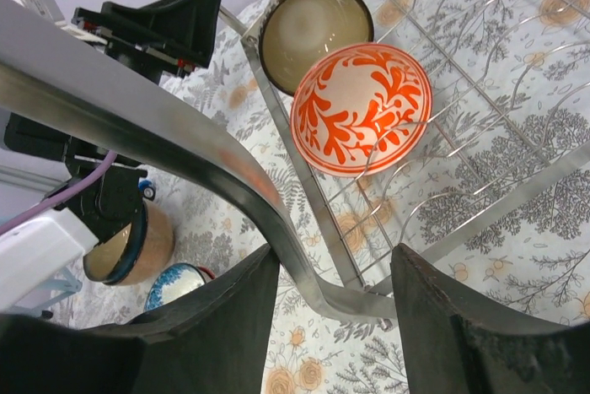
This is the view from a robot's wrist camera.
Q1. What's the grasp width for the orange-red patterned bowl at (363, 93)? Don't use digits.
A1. Four inches

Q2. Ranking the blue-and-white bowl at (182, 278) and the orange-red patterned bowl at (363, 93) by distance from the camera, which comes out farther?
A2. The blue-and-white bowl

